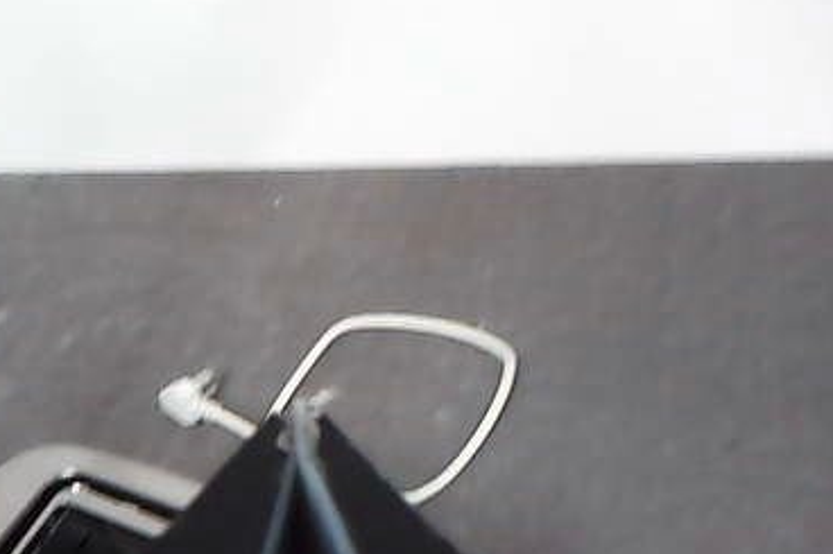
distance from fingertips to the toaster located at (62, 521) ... 39.5 centimeters.
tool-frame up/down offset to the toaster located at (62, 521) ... Down 23.4 centimeters.
